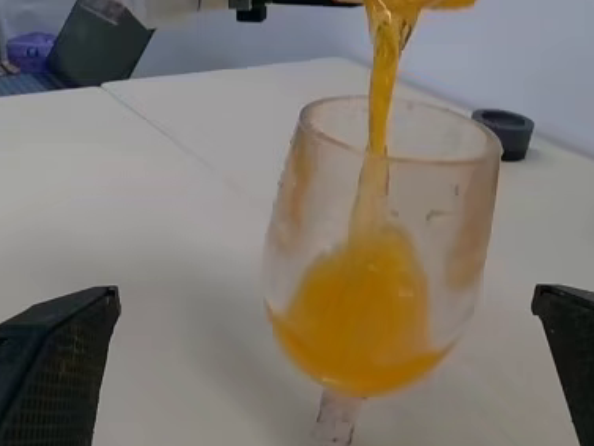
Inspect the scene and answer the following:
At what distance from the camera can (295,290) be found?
0.610 feet

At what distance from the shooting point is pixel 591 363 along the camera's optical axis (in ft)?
0.293

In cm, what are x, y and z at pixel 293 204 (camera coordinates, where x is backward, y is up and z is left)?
(-18.4, 0.5, 0.1)

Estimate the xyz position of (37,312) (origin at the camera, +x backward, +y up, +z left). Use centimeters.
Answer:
(-8.0, -1.2, 3.5)

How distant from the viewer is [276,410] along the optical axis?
314 mm

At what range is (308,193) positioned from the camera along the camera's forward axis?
7.01 inches

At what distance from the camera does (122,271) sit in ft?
1.310

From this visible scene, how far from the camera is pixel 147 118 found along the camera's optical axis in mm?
662

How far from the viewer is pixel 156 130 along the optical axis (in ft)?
2.093

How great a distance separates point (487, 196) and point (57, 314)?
13.6 cm

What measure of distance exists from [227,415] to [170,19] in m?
0.192

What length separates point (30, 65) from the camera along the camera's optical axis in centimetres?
109.6

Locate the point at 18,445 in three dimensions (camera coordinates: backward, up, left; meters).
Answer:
(-0.062, -0.023, 0.029)

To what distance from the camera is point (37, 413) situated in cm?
6.7
